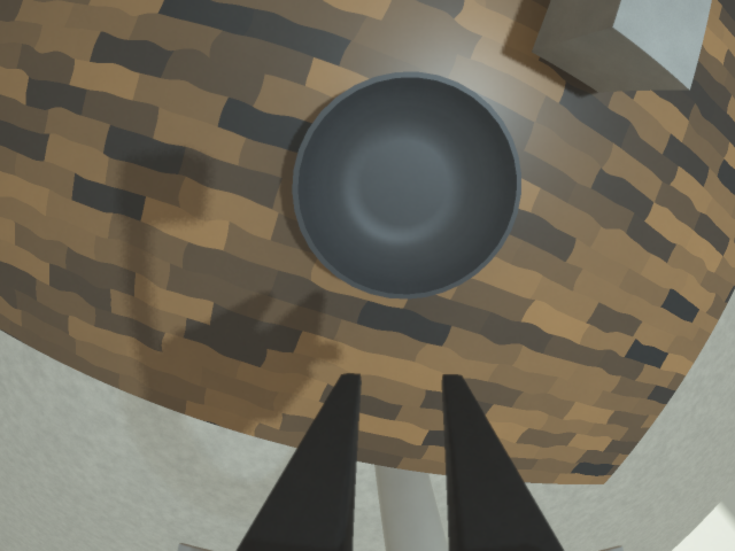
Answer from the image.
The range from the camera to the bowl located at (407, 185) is 9 inches.
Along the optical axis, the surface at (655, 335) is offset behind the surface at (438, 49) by 3 inches.
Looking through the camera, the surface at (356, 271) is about 9 inches away.
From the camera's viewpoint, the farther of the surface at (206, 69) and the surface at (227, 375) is the surface at (227, 375).
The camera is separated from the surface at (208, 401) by 11 inches.
